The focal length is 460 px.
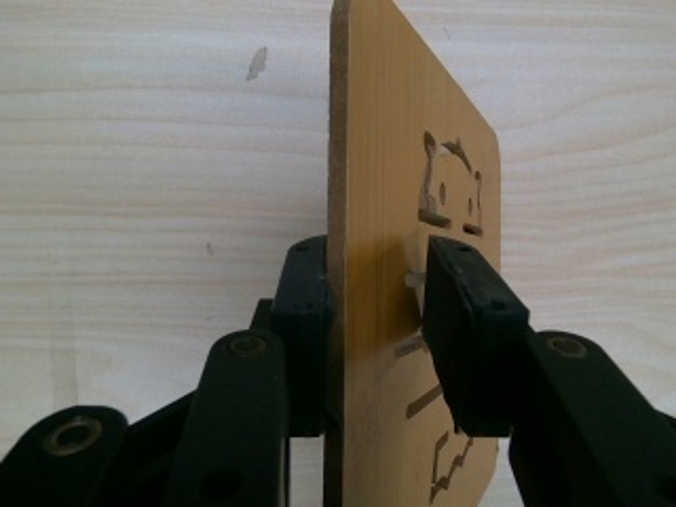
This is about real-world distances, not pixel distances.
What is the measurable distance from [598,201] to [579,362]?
0.164 meters

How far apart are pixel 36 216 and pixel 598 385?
8.03 inches

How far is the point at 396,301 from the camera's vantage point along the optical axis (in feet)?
0.304

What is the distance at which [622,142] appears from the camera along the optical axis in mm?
207

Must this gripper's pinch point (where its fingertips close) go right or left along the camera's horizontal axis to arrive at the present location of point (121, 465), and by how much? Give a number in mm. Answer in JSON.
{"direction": "left", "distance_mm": 37}

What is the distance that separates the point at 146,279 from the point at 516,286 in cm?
15.8

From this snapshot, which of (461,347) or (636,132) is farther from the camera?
(636,132)

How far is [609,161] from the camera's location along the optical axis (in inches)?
8.14

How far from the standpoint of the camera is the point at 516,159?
0.667 feet

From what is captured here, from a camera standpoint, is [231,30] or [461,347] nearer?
[461,347]

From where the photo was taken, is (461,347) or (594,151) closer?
(461,347)

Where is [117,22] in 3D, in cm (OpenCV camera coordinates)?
(-9.2, -9.7, 19.1)

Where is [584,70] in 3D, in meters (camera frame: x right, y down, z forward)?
(0.112, -0.083, 0.207)

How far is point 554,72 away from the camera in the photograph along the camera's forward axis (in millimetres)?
206

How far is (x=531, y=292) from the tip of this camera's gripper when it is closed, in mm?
117

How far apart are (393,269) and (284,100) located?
128 mm

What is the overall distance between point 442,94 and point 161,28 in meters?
0.131

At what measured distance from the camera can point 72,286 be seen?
0.613 ft

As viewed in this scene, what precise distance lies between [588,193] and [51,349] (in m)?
0.240

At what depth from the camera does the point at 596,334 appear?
0.671ft

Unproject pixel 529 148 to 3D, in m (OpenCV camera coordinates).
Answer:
(0.085, -0.047, 0.204)

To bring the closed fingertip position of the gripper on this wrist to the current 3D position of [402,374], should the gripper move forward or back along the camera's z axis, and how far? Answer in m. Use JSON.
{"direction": "back", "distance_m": 0.018}

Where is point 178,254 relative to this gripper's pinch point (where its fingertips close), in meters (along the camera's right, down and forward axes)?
(-0.076, -0.007, 0.077)

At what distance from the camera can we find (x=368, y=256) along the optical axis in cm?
8.3

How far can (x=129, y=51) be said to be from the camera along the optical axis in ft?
0.626
